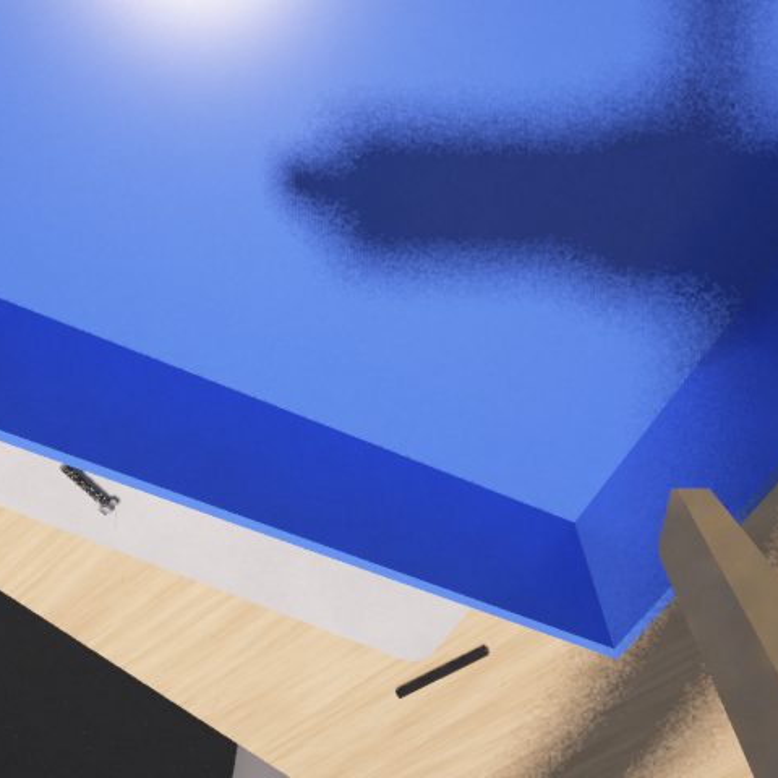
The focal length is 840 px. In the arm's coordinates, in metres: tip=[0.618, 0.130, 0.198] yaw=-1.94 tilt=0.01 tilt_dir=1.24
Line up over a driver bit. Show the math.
Driver bit: at (443, 671)
Going straight down, the gripper lands at: (336, 154)
Offset right in the picture ~ 0.048 m
Offset up in the picture ~ -0.249 m
Picture right, in the arm's axes = (cos(yaw), sin(yaw)) = (cos(-1.94), sin(-1.94)) = (-0.361, -0.933)
Picture up, in the arm's axes = (-sin(yaw), cos(yaw)) = (0.933, -0.361)
Move = offset right * picture right + offset up * picture up = 0.048 * (-0.361, -0.933) + (-0.249) * (0.933, -0.361) = (-0.250, 0.045) m
Goal = tip + move = (0.618, 0.130) + (-0.250, 0.045) = (0.368, 0.175) m
Length of the move = sqrt((-0.250)**2 + 0.045**2) = 0.254 m
Lined up before moving (within 0.02 m)? 0.254 >= 0.02, so no
